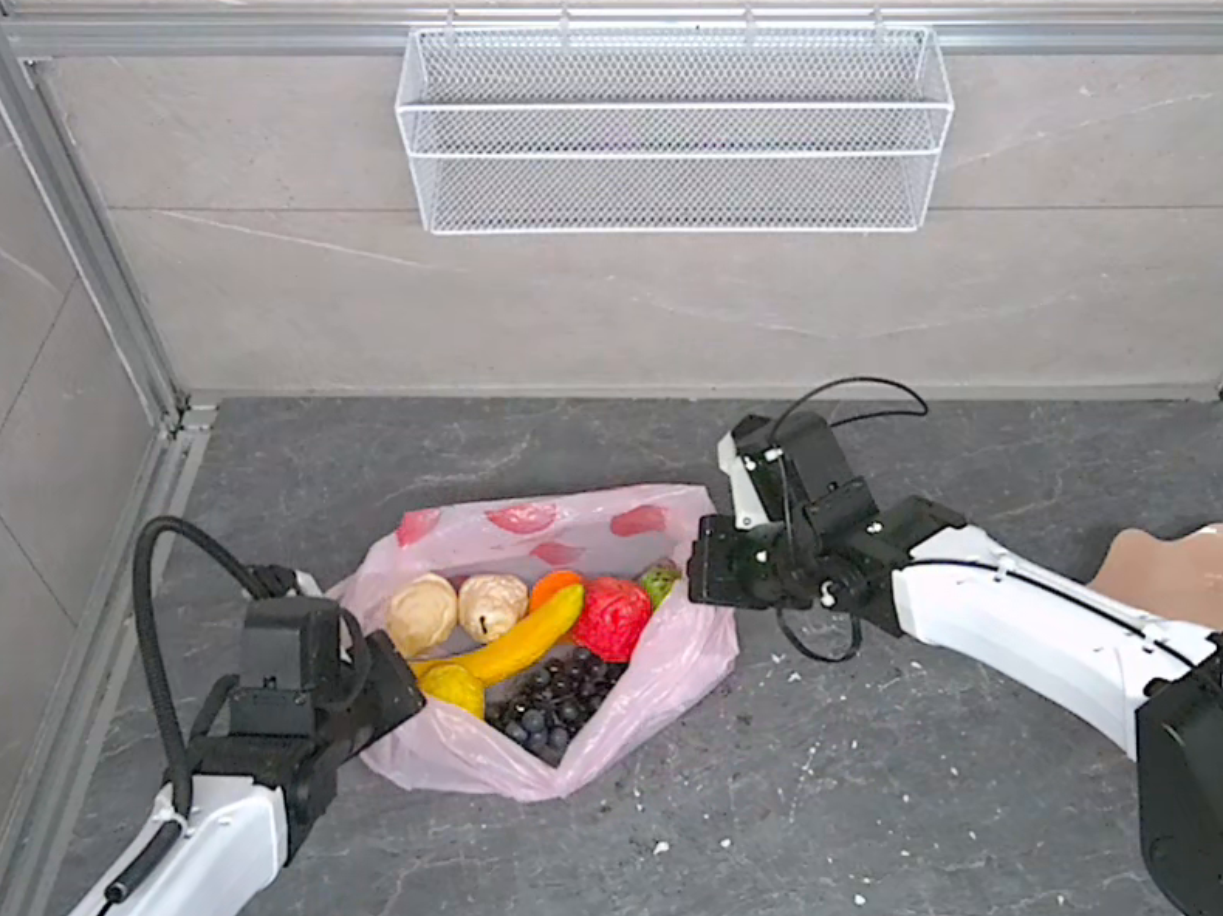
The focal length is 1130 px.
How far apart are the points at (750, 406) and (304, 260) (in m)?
0.48
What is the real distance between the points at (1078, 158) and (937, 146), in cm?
23.2
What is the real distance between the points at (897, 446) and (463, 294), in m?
0.48
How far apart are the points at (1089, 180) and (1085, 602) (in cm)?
61.9
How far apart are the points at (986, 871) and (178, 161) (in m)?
0.95
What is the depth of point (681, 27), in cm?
91.0
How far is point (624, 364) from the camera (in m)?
1.24
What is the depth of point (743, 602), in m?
0.84
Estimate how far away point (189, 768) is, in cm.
62.2
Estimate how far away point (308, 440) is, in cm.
119.8
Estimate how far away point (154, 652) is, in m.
0.64
